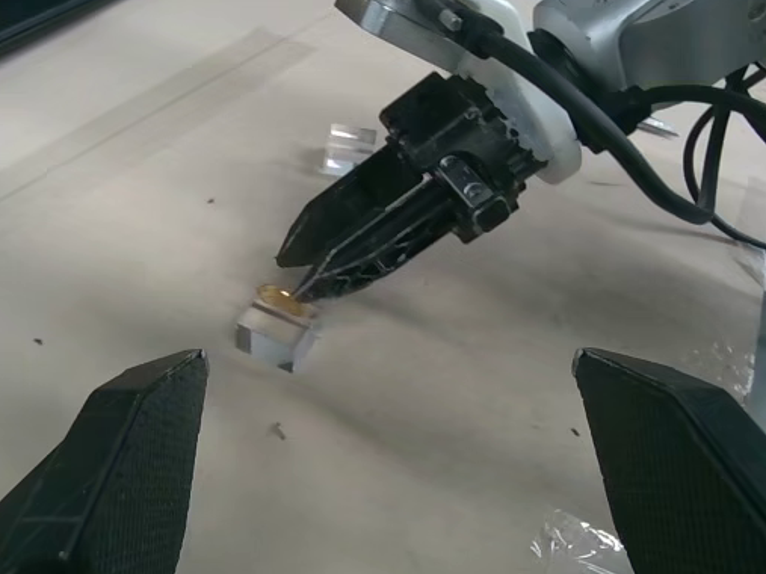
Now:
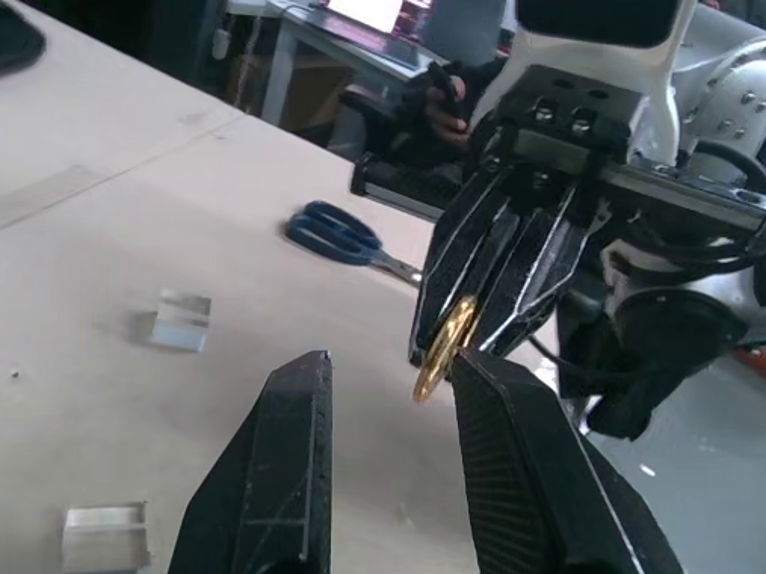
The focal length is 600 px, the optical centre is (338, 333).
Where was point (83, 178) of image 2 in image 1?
[264, 41]
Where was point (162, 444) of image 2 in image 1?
hidden
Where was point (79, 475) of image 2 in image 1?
[261, 275]
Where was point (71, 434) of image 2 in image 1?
[255, 244]
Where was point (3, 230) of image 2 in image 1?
[198, 90]
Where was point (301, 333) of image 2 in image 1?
hidden
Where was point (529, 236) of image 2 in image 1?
moved
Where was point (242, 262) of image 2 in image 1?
hidden
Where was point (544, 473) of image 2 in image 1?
on the gripper
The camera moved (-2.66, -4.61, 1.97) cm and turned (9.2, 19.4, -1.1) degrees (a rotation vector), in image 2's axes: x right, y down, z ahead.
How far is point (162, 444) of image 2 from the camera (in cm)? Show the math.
Same point in image 1: hidden, so can't triangulate
Depth by eye ≈ 28.4 cm
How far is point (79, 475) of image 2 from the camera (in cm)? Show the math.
Same point in image 1: (261, 275)
Lens distortion: small
With the camera's turn undone = (261, 275) rotated by (-9.2, -19.4, 1.1) degrees = (37, 368)
Shift in y = 368 − 475 = -107 px
Pixels from centre = 368 − 333 = 35 px
Depth = (focal length × move down − pixels from centre × move ahead) / shift = (600 × (-4.61) − 35 × 1.97) / (-107) = (-2766 − 68.95) / (-107) = -2834.95 / (-107) = 26.5 cm
